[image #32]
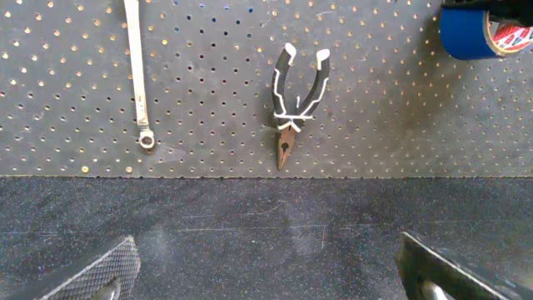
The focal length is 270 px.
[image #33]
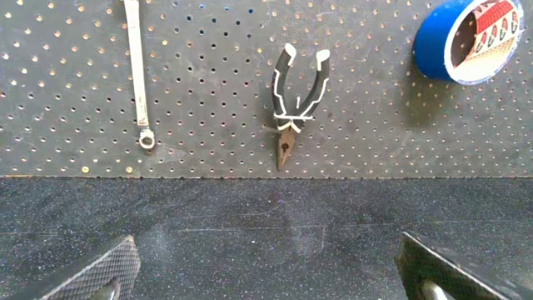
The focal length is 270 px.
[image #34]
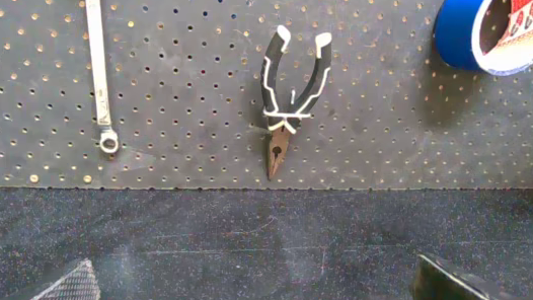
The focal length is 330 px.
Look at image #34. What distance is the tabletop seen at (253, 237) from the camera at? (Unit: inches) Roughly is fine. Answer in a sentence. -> That's 12 inches.
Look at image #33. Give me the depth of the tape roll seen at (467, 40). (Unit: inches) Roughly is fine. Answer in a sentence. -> The tape roll seen at (467, 40) sits about 13 inches away.
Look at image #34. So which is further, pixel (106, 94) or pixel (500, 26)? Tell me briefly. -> Farther: pixel (500, 26)
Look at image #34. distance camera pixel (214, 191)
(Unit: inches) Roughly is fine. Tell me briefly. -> Depth: 15 inches.
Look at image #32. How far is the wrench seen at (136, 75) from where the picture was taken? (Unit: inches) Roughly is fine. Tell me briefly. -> About 12 inches.
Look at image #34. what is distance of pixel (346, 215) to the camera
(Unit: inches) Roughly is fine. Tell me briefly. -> About 14 inches from the camera.
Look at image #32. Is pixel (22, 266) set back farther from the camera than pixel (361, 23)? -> No
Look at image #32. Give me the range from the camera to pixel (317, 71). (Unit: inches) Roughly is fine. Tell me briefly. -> Depth: 12 inches.
